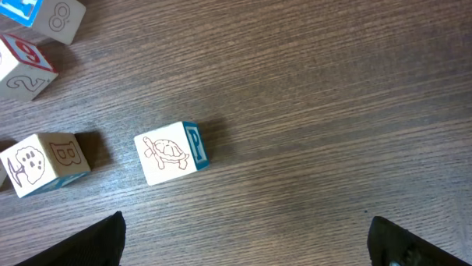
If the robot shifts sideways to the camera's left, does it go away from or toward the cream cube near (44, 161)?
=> toward
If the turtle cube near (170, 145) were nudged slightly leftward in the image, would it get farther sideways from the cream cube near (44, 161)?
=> no
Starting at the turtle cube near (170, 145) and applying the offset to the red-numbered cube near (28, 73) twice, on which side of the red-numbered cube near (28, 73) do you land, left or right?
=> left
